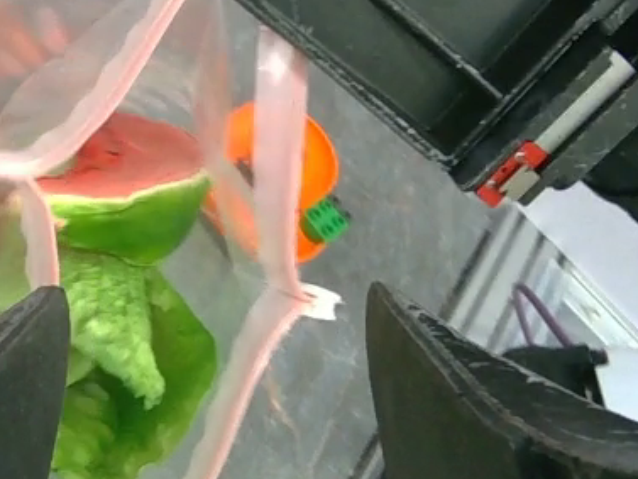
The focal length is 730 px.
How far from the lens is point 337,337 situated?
0.57m

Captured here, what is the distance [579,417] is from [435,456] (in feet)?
0.08

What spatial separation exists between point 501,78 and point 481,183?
3.0cm

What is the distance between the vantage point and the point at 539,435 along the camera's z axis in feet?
0.26

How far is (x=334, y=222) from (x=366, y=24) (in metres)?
0.39

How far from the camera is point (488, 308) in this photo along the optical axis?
27.29 inches

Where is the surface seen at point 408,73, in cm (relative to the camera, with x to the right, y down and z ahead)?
(2.4, -4.6, 20.4)

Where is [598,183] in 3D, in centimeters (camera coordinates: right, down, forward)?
(8.4, -1.7, 23.4)

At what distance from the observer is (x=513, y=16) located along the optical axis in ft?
0.66

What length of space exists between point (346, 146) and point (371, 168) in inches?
1.23

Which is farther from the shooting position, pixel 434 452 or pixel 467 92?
pixel 467 92

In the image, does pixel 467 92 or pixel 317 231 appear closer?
pixel 467 92

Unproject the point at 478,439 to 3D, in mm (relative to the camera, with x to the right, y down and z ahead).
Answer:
(18, 23, 88)

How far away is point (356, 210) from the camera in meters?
0.65

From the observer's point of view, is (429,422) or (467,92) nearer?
(429,422)

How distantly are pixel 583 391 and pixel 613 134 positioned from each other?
0.31m

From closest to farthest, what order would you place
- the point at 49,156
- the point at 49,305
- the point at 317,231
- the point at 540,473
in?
the point at 540,473 → the point at 49,305 → the point at 49,156 → the point at 317,231

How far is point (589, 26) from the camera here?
19.2 cm

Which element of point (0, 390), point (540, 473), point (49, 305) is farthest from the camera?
point (49, 305)

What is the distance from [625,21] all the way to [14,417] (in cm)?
17.6

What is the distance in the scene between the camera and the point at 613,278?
0.81m

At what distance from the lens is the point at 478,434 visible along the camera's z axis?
8.8cm

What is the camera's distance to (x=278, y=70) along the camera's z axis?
206 millimetres
